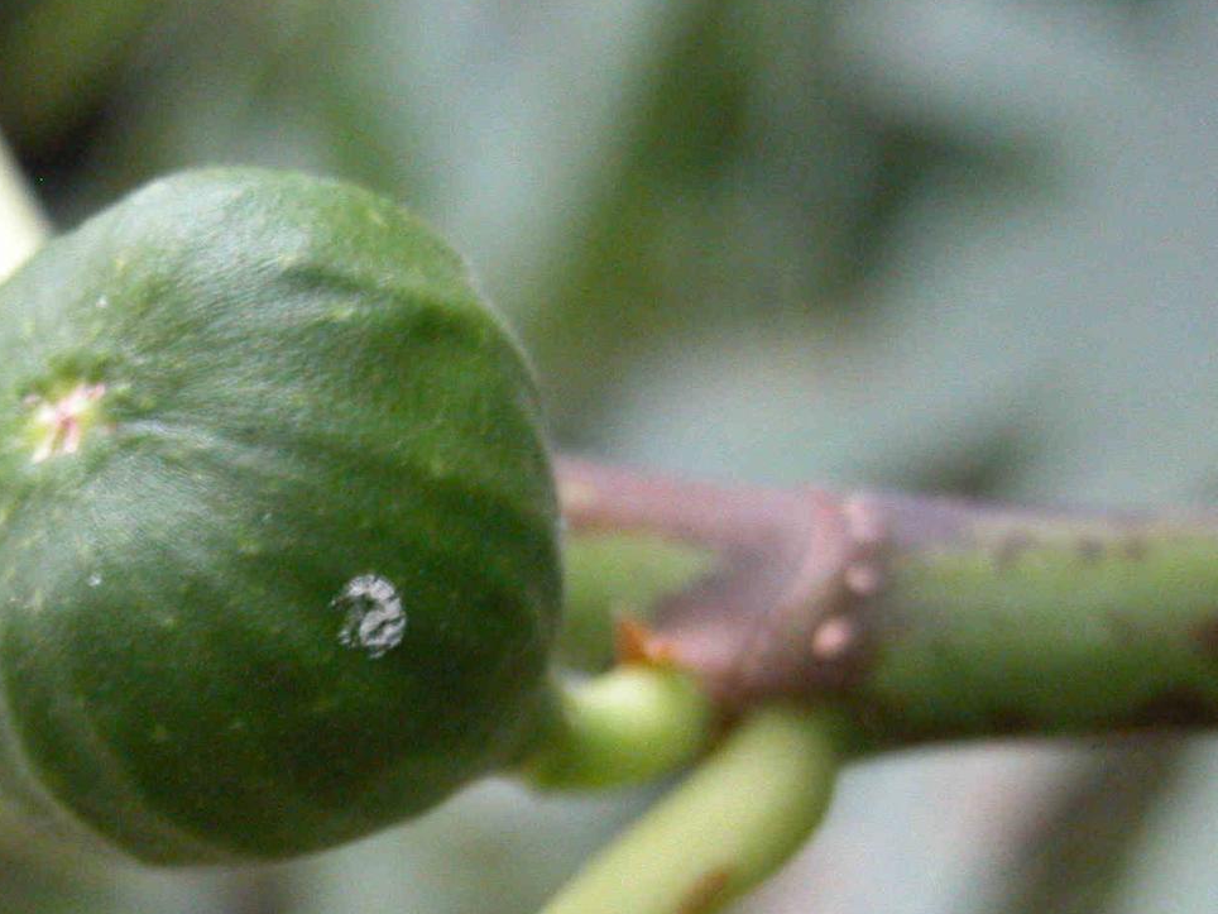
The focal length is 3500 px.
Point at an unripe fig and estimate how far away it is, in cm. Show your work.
Pixel: (226, 521)
Edges: (142, 855), (316, 181)
Apparent span = sqrt((316 - 142)^2 + (855 - 181)^2) = 696 px
True span: about 3.0 cm
Depth = focal length * true span / apparent span = 3500 * 3.0 / 696 = 15.1 cm
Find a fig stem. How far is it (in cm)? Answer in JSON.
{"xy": [621, 730], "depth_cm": 16.9}
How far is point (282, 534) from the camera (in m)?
0.15
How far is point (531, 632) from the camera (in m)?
0.16
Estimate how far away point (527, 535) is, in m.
0.15
